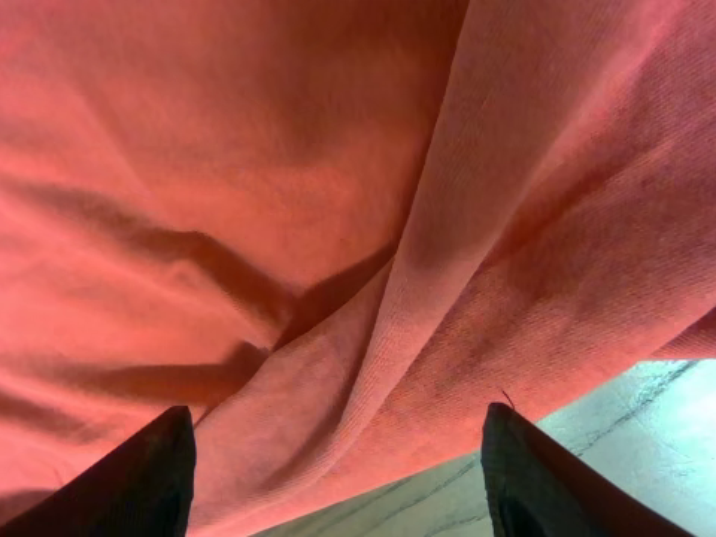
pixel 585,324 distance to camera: 110 millimetres
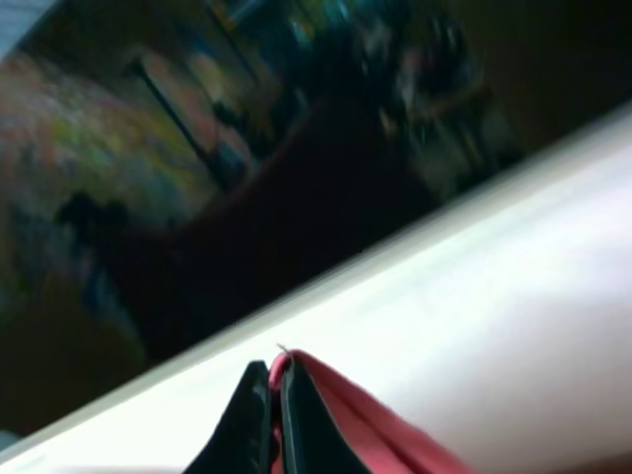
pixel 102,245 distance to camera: 776 millimetres
